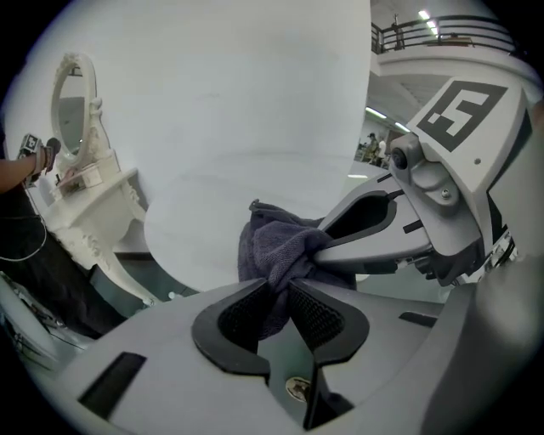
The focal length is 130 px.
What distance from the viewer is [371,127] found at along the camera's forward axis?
11.946ft

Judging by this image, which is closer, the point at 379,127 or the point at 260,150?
the point at 260,150

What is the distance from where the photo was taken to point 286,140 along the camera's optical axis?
573mm

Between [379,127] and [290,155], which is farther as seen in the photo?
[379,127]

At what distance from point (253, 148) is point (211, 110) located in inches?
9.93

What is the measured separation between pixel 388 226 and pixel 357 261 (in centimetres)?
3.5

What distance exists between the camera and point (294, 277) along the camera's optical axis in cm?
10.3

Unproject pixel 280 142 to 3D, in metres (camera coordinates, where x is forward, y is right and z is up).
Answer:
(0.572, 0.022, 0.358)

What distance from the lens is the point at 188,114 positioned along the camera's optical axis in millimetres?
396

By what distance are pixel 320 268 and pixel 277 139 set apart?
0.610 meters

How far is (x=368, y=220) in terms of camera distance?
119 millimetres

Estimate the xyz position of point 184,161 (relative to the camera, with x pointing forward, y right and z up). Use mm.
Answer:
(508, -428, 262)

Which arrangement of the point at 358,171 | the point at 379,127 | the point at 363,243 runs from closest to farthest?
1. the point at 363,243
2. the point at 358,171
3. the point at 379,127

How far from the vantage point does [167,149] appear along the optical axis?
45.0 centimetres

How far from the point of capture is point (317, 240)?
0.393 ft

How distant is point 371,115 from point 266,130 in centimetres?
568.8

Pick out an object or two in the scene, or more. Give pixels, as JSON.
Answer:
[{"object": "dark cloth", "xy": [272, 247]}]

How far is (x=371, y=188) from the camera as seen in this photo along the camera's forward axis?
111mm
